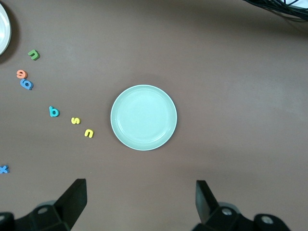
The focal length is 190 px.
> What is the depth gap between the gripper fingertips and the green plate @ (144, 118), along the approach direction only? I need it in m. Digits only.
0.418
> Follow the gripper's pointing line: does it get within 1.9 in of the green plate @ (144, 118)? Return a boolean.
true
